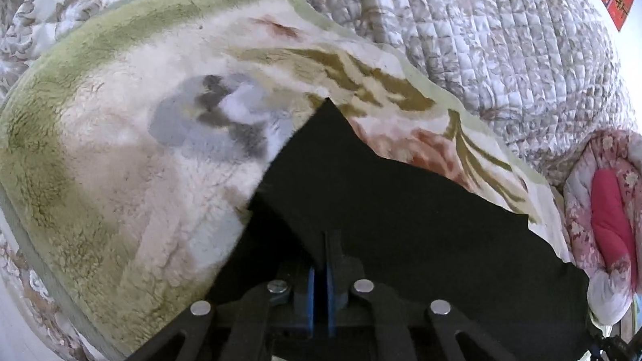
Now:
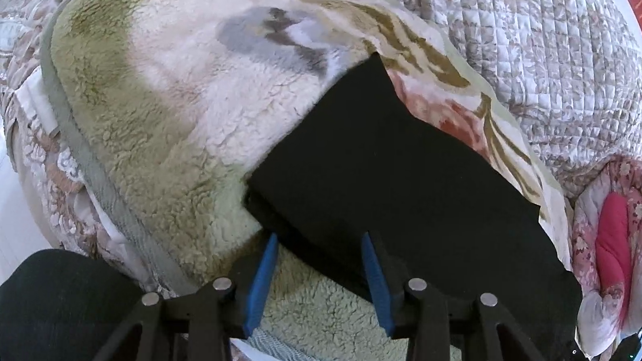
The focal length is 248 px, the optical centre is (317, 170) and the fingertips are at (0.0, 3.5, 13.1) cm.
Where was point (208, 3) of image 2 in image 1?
[137, 85]
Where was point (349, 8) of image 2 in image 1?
[290, 58]
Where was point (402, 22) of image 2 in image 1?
[352, 57]
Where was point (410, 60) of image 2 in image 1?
[365, 98]
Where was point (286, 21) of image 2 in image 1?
[221, 92]
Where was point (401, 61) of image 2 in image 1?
[356, 103]
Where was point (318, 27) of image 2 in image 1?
[257, 91]
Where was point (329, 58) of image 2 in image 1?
[268, 134]
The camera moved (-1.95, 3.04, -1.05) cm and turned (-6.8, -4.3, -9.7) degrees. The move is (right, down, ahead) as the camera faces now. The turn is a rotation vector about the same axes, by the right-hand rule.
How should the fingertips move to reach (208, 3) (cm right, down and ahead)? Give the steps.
Match in image 1: (137, 85)
Lens distortion: too large to triangulate
Depth by eye ≈ 13.6 cm
Right of the camera ≈ -7.8 cm
Down from the camera ≈ -12.0 cm
Offset = (right, down, depth) - fingertips = (-7.8, -12.0, 13.6) - (0.0, 3.5, 13.1) = (-7.8, -15.5, 0.5) cm
If I closed now, would that point be between the fingertips? no
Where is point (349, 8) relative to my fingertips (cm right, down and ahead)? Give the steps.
Match in image 1: (290, 58)
Lens distortion: too large to triangulate
Depth by eye ≈ 19.0 cm
Right of the camera ≈ 2.9 cm
Down from the camera ≈ -14.7 cm
Offset = (right, down, depth) - fingertips = (2.9, -14.7, 19.0) - (0.0, 3.5, 13.1) = (2.9, -18.2, 5.9) cm
If I closed now, would that point be between the fingertips? no
